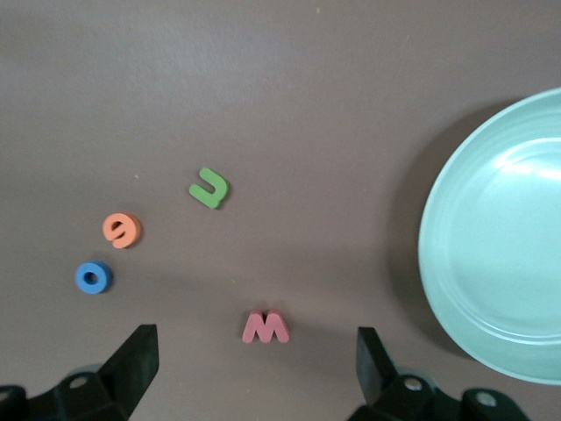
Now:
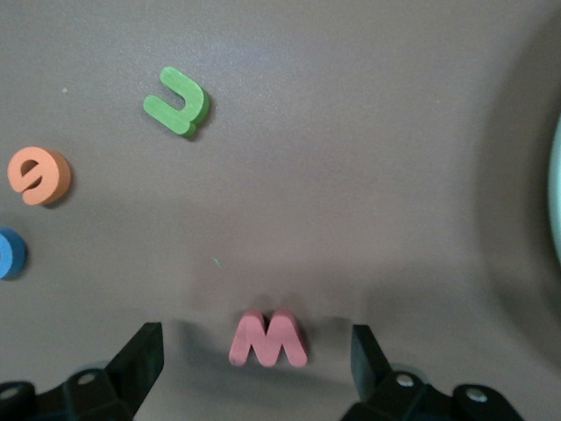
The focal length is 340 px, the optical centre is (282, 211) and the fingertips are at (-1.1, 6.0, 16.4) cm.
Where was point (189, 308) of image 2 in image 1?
[216, 308]
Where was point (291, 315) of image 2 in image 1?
[279, 312]
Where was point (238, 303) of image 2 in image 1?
[247, 306]
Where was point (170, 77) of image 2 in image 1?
[206, 174]
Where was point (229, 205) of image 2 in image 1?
[241, 248]
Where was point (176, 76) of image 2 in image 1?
[209, 174]
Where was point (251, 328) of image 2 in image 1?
[255, 320]
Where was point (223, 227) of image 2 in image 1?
[237, 261]
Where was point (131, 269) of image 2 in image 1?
[179, 286]
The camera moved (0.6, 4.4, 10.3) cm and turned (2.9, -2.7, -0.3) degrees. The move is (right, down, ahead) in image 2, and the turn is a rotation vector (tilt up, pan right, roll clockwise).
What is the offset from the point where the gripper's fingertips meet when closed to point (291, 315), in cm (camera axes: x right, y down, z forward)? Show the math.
Match in image 1: (279, 312)
Lens distortion: small
With the camera's turn undone = (279, 312) rotated by (-2.9, 2.7, 0.3) degrees = (295, 331)
Shift in y = 331 - 315 = 16 px
Pixels from centre = 331 - 211 = 120 px
Depth = (focal length * move down - pixels from centre * move ahead) / shift = (340 * 4.4 - 120 * 10.3) / 16 = (1496 - 1236) / 16 = 260 / 16 = 16.2 cm
Right of the camera = (x - centre x) * depth / focal length = (291 - 282) * 16.2 / 340 = 0.4 cm
Down from the camera = (y - centre y) * depth / focal length = (315 - 211) * 16.2 / 340 = 5.0 cm
From the fingertips = (right, down, depth) - fingertips = (0.4, 5.0, 16.2) - (-1.1, 6.0, 16.4) = (1.5, -1.0, -0.2) cm
If I closed now, would that point be between the fingertips? maybe
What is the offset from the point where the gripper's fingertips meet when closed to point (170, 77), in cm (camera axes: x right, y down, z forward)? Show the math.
Match in image 1: (206, 174)
Lens distortion: small
With the camera's turn undone = (206, 174) rotated by (-2.9, 2.7, 0.3) degrees = (223, 191)
Shift in y = 191 - 77 = 114 px
Pixels from centre = 191 - 211 = -20 px
Depth = (focal length * move down - pixels from centre * move ahead) / shift = (340 * 4.4 - (-20) * 10.3) / 114 = (1496 - (-206)) / 114 = 1702 / 114 = 14.9 cm
Right of the camera = (x - centre x) * depth / focal length = (170 - 282) * 14.9 / 340 = -4.9 cm
Down from the camera = (y - centre y) * depth / focal length = (77 - 211) * 14.9 / 340 = -5.9 cm
From the fingertips = (right, down, depth) - fingertips = (-4.9, -5.9, 14.9) - (-1.1, 6.0, 16.4) = (-3.8, -11.9, -1.5) cm
If I closed now, would that point be between the fingertips? no
